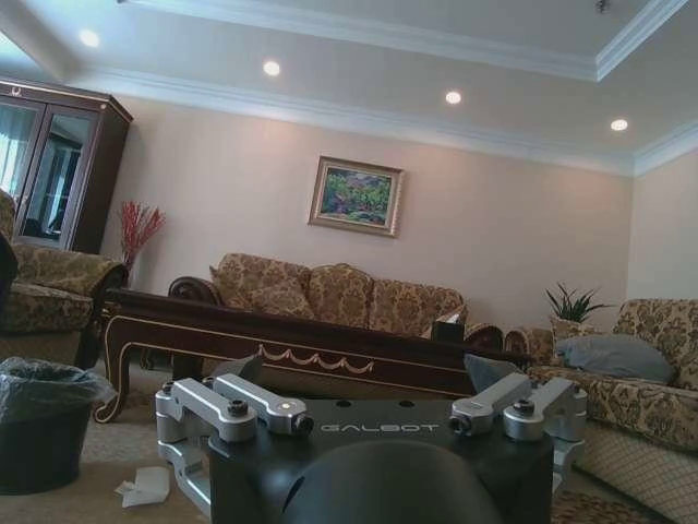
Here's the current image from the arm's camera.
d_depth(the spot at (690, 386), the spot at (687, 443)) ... 0.64 meters
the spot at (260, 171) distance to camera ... 3.86 meters
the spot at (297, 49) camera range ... 3.21 meters
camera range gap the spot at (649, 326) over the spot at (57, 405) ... 1.33 meters
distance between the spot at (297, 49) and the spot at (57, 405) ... 2.96 meters
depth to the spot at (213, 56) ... 3.47 meters
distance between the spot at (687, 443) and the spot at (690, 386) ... 0.84 meters
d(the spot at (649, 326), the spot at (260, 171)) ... 3.12 meters
